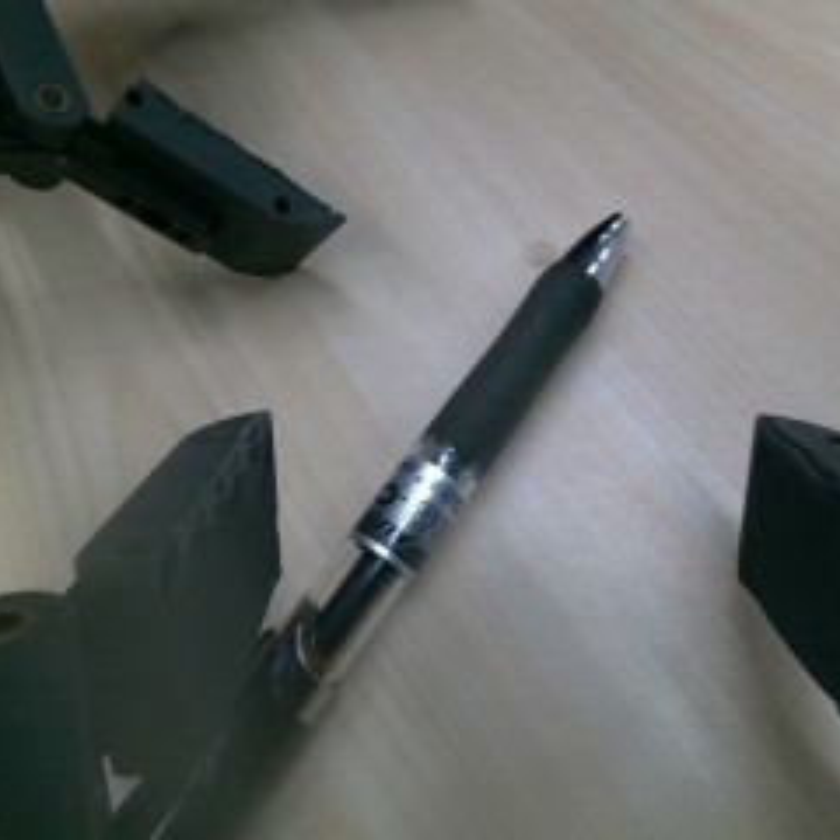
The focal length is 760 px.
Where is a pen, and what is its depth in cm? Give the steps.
Pixel: (306, 652)
Edges: (370, 512), (427, 552)
Size in the image = √((427 - 370)² + (552 - 512)²) = 70 px
Real size ≈ 1.0 cm
Depth = focal length · real size / size in the image = 760 · 1.0 / 70 = 10.9 cm
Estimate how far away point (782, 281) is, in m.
0.132
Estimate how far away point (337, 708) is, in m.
0.109
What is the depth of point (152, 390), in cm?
14.0
